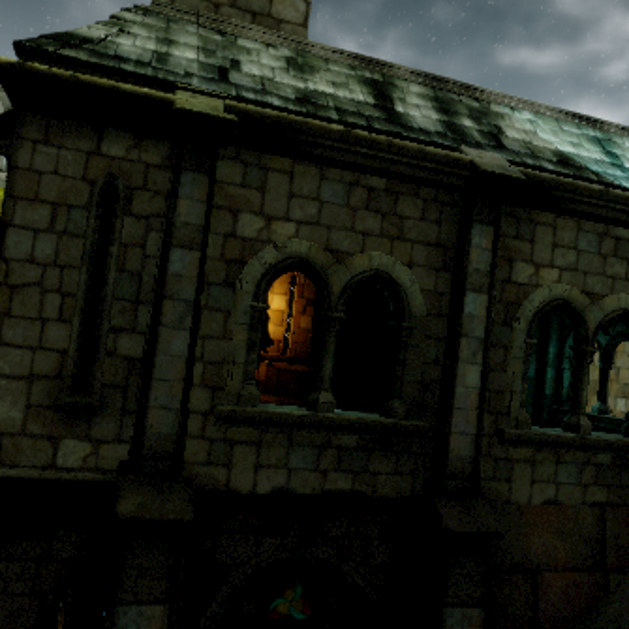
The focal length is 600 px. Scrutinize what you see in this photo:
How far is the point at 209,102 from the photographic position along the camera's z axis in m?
6.86

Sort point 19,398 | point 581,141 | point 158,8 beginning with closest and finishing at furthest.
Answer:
1. point 19,398
2. point 158,8
3. point 581,141

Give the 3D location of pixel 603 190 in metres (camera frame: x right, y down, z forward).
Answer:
(3.95, -1.72, 8.26)

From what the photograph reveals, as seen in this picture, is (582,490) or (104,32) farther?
(582,490)

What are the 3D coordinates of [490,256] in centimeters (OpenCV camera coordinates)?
(229, -77, 783)

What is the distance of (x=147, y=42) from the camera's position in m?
7.38

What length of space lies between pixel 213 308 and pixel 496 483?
438cm

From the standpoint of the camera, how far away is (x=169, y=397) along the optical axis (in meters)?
6.74

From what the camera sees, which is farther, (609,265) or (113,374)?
(609,265)

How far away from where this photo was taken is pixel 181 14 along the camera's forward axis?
26.7ft

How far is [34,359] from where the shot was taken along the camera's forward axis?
21.0 ft

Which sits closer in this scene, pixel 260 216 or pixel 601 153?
pixel 260 216

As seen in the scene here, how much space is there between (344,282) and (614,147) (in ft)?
18.7

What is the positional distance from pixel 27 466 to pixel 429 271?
5195mm

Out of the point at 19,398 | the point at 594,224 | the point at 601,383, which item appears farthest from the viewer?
the point at 601,383

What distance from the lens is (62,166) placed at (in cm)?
651

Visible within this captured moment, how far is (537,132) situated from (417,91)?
204 centimetres

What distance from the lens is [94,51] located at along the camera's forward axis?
22.4ft

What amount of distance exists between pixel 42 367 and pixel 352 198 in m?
4.06

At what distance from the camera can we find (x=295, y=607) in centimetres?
1627

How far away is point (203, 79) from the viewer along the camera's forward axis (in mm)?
7130

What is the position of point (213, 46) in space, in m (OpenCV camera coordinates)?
(-1.34, -3.56, 7.83)

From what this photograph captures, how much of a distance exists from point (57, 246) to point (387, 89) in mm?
5076
